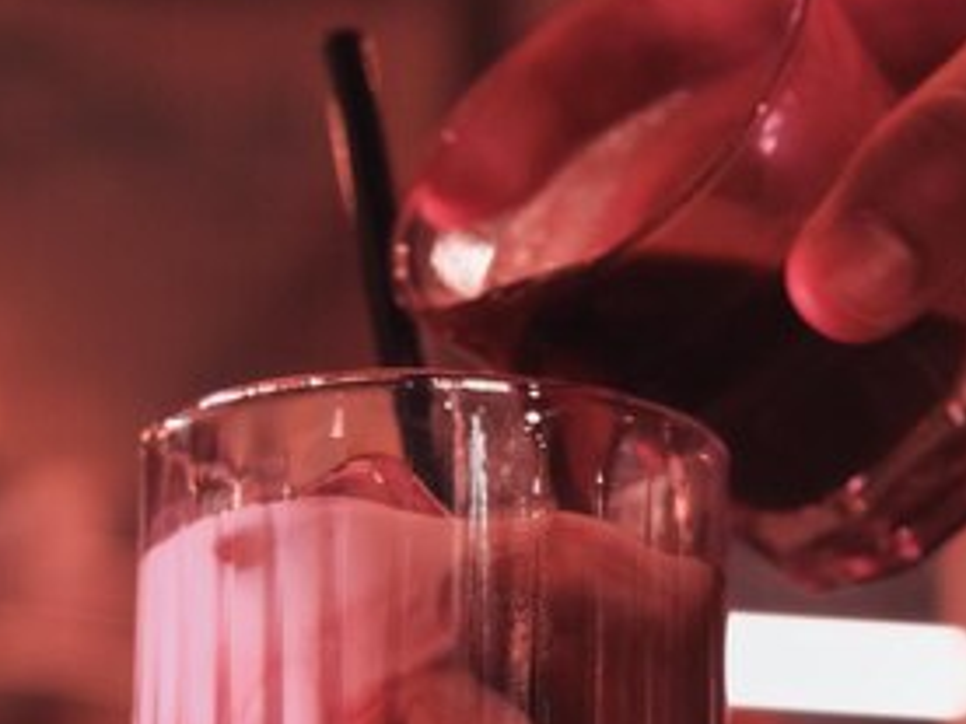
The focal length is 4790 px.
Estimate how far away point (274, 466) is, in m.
0.587
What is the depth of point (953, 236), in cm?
57.5
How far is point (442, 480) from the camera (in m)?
0.571
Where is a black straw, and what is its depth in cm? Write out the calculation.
Position in the image: (376, 232)
Edges: (341, 26), (432, 494)
Apparent span = √((432 - 341)² + (494 - 26)²) = 477 px
Physical span ≈ 6.7 cm
Distance from the camera = focal length × physical span / apparent span = 4790 × 6.7 / 477 = 67.3 cm
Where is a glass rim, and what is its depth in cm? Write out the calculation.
Position in the image: (442, 382)
Edges: (148, 424), (722, 438)
Apparent span = √((722 - 148)² + (438 - 424)²) = 574 px
Physical span ≈ 7.1 cm
Distance from the camera = focal length × physical span / apparent span = 4790 × 7.1 / 574 = 59.2 cm
